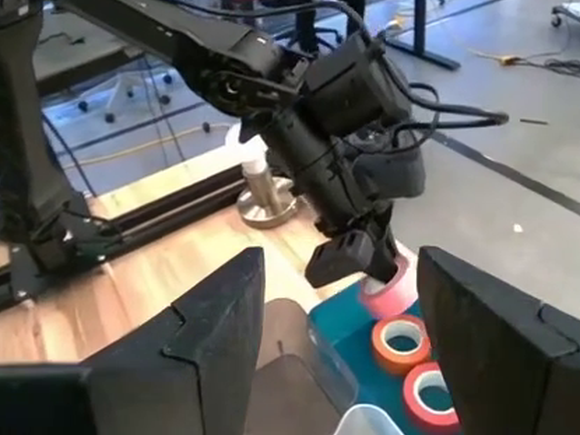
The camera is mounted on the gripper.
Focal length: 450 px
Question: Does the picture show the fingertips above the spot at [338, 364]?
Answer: yes

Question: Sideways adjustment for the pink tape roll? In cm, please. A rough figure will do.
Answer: right by 7 cm

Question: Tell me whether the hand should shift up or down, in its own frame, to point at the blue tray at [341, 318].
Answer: down

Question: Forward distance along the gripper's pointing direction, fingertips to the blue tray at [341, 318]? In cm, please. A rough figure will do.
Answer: 32 cm

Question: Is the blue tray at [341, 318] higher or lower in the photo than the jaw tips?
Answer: lower

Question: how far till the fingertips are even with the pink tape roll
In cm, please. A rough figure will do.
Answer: 27 cm

